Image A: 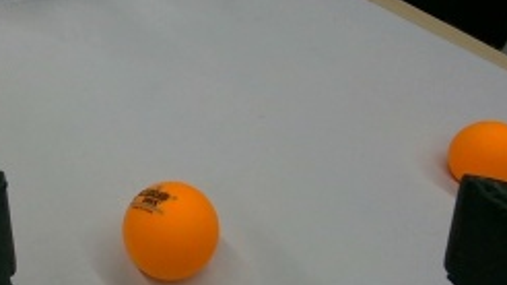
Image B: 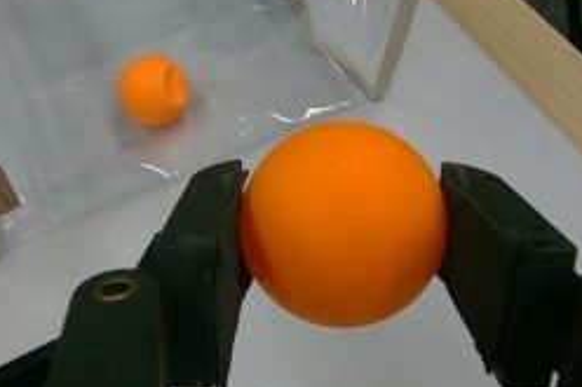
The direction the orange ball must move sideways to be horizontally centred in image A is right.
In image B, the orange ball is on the left.
